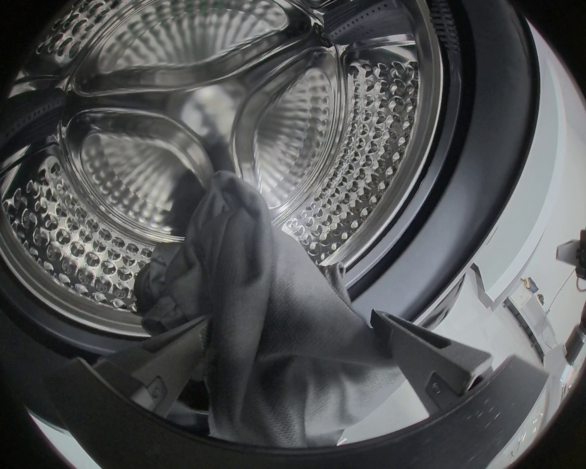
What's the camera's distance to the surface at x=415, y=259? It's about 110 mm away.
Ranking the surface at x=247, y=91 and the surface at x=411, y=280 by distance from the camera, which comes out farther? The surface at x=247, y=91 lies farther out.
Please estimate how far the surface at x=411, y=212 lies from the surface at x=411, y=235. It's about 20 mm.
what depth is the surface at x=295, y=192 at Roughly 346 mm.
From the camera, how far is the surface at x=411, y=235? Maybe 116 mm.
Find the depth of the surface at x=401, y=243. I'd say 121 mm.
